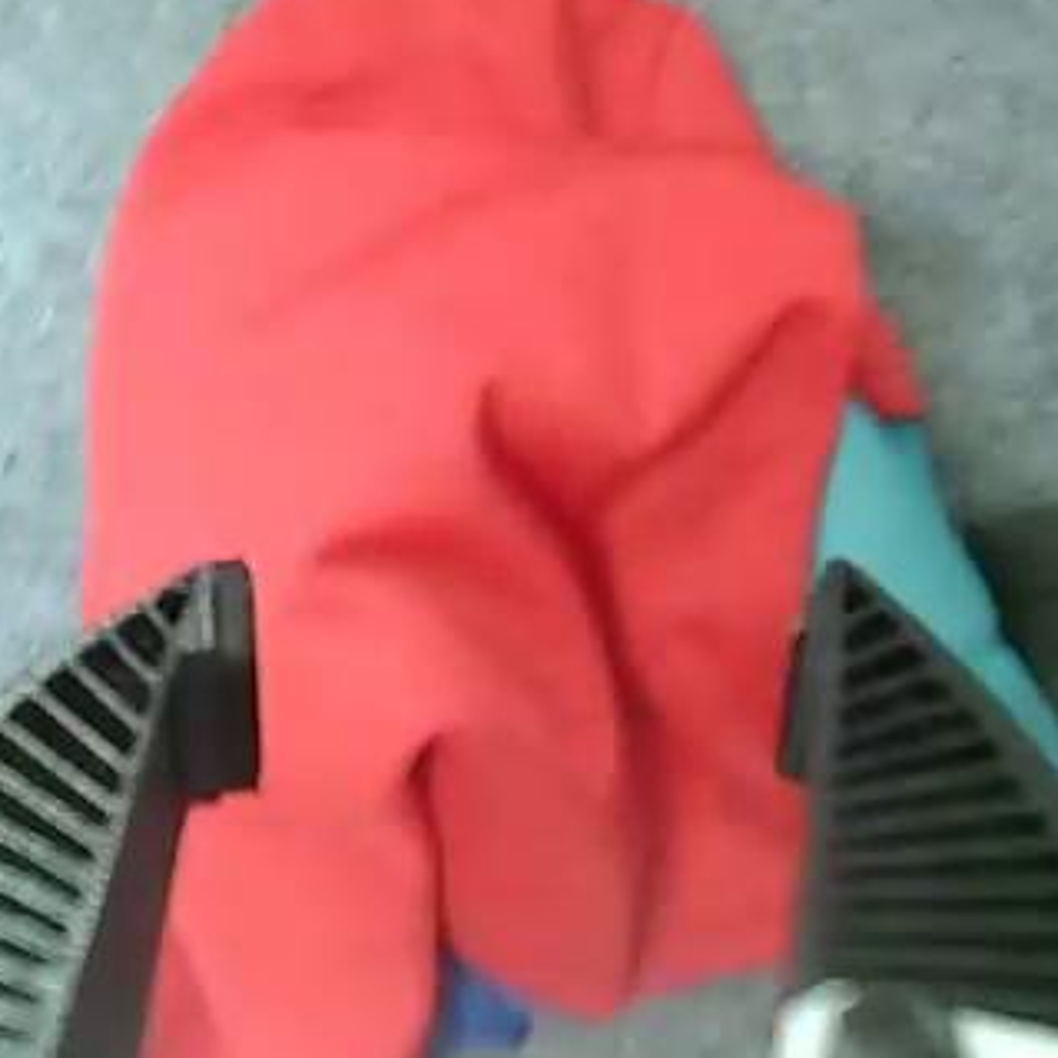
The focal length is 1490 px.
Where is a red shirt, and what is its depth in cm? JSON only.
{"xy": [515, 286], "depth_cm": 26.7}
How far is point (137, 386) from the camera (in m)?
0.305
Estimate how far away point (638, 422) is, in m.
0.260
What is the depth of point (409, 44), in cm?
35.6
